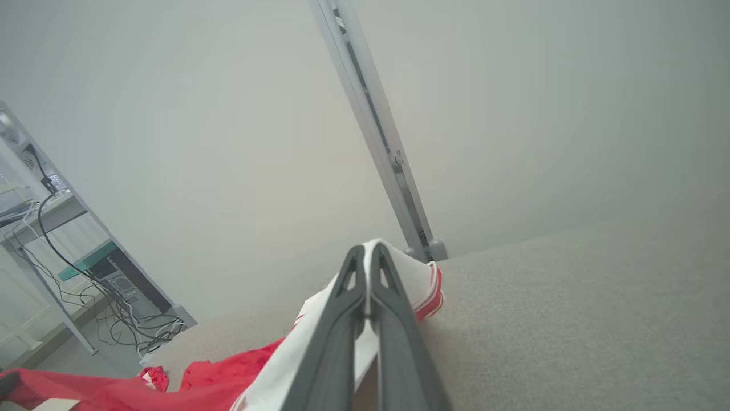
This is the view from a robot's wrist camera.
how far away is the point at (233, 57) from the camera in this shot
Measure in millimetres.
That's 591 millimetres.

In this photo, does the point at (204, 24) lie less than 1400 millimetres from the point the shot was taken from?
Yes.

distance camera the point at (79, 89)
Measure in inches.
About 26.0 inches from the camera.

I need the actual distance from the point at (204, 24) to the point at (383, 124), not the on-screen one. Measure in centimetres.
I'd say 42.4 centimetres.

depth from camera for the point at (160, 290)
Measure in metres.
0.985 metres, roughly.

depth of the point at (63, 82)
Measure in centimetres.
65.3 centimetres or so.

